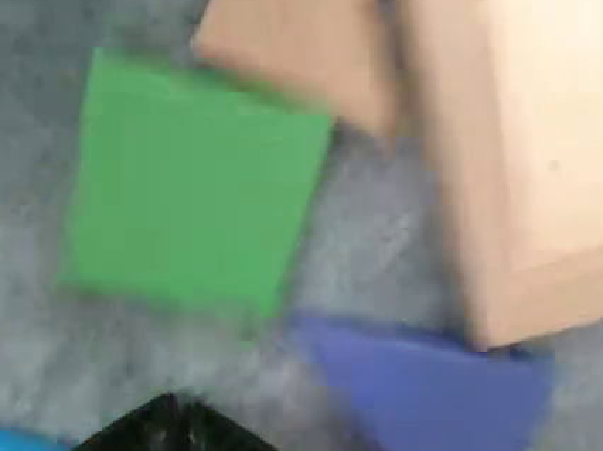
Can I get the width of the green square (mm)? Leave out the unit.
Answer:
37
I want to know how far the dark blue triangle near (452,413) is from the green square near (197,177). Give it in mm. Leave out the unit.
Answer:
64
